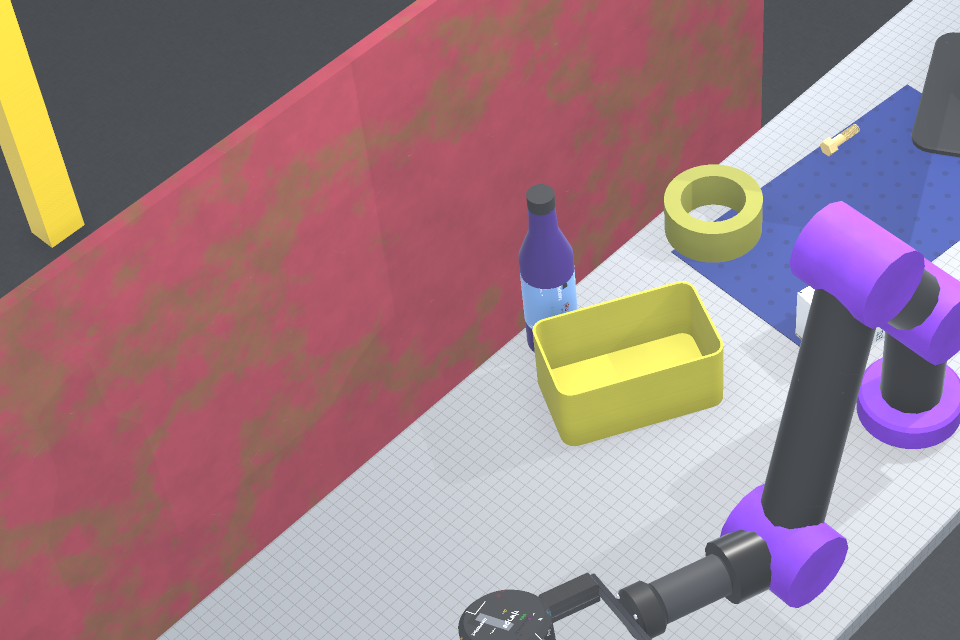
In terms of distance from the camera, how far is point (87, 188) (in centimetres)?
360.7

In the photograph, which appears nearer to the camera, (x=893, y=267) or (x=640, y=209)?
(x=893, y=267)

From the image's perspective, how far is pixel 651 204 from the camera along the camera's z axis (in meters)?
3.11

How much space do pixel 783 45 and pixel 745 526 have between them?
6.184ft

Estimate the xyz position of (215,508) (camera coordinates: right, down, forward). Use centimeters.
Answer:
(-34.7, 24.7, 265.4)

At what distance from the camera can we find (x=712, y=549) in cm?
198.0

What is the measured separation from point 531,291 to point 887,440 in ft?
1.36

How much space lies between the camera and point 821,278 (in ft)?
6.25

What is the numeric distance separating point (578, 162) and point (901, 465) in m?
0.90

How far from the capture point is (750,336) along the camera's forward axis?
2283 millimetres

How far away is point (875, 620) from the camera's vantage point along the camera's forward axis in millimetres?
2870

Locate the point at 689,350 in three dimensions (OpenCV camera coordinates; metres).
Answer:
(0.235, 0.034, 2.273)

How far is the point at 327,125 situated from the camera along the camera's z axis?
2433mm

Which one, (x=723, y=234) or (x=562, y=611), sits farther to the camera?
(x=723, y=234)

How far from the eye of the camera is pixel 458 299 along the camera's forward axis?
9.317ft

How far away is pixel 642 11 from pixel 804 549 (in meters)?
1.10

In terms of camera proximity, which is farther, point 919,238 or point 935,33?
point 935,33

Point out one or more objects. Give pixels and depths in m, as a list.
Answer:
- bottle [545,262]: 2.178 m
- bolt [838,140]: 2.459 m
